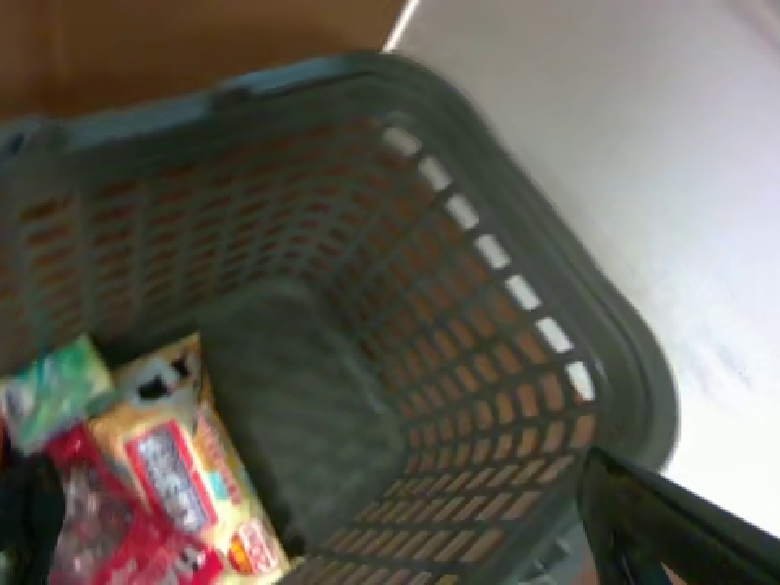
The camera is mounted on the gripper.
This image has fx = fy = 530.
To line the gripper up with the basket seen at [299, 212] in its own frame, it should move 21 millimeters left and 63 millimeters down.
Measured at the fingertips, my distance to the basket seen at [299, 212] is 369 millimeters.
